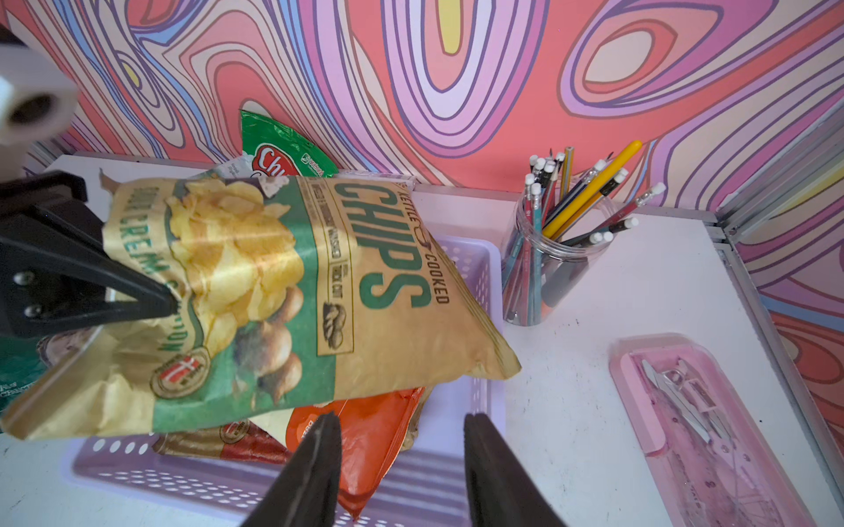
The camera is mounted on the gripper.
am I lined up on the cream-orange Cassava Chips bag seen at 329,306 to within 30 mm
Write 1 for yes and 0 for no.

0

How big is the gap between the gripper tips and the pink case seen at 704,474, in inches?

Around 13.9 in

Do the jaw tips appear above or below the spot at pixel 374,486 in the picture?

Above

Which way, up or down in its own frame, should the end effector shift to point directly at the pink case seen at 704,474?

Down

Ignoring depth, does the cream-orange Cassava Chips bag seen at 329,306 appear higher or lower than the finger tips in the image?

Higher

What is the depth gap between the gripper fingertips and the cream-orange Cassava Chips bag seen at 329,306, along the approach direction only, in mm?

Around 90 mm

